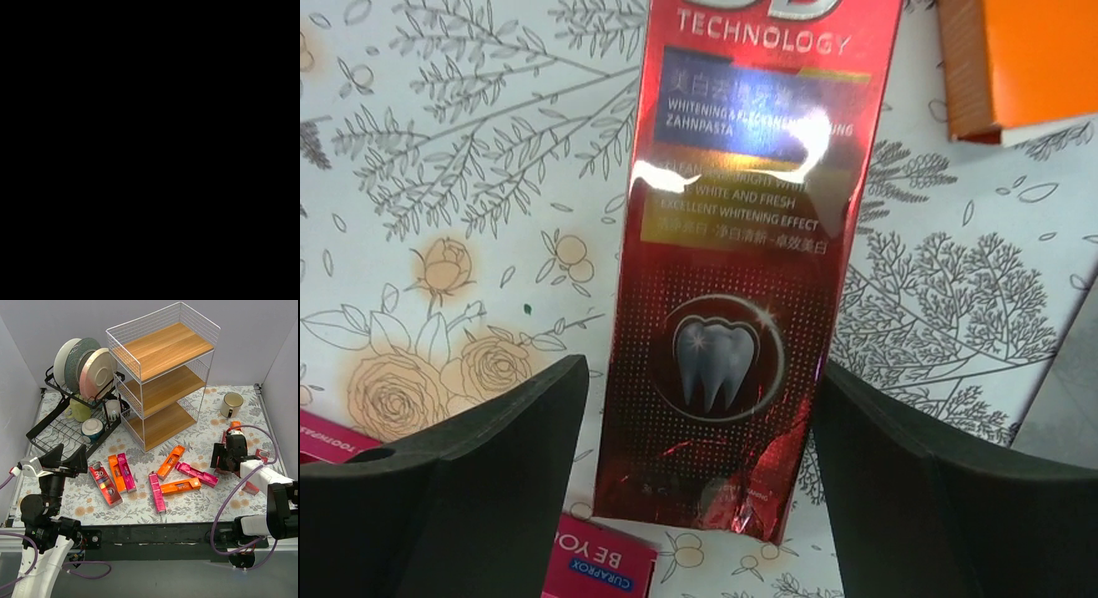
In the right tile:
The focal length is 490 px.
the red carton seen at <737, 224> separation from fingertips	5 cm.
